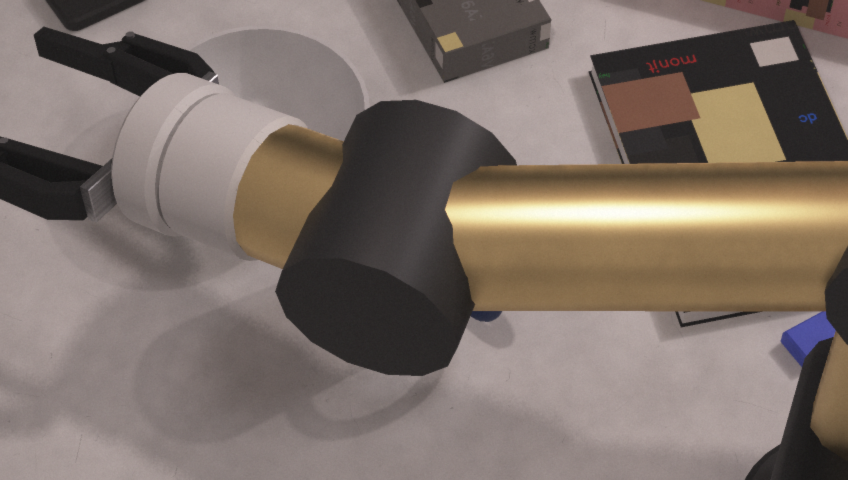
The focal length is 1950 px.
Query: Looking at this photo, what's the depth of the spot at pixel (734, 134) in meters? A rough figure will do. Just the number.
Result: 1.2
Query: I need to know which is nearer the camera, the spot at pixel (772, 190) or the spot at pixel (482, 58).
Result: spot at pixel (772, 190)
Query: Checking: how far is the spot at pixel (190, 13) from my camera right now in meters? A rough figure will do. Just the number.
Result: 1.3
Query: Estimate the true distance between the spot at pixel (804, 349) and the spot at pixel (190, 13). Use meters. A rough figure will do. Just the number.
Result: 0.5
